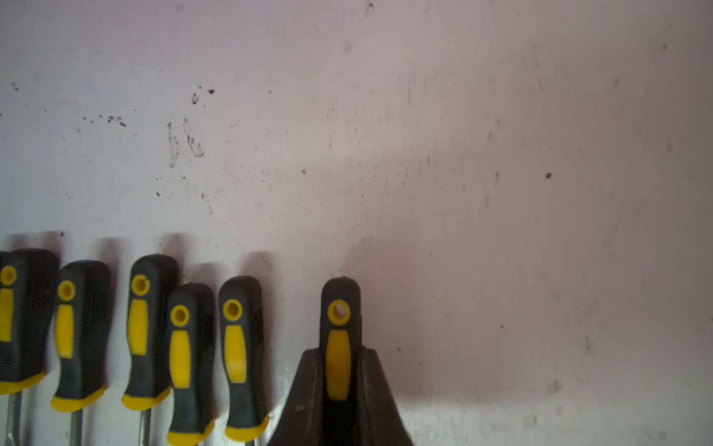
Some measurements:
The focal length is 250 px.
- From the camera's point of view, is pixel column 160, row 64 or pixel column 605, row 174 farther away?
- pixel column 160, row 64
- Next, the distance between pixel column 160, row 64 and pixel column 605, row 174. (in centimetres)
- 21.8 centimeters
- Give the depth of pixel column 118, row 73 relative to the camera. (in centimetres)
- 13.2 centimeters
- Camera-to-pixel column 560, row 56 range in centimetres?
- 11.4 centimeters
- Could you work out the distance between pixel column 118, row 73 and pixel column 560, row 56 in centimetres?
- 21.9 centimeters
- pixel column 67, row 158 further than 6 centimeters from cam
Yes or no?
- yes
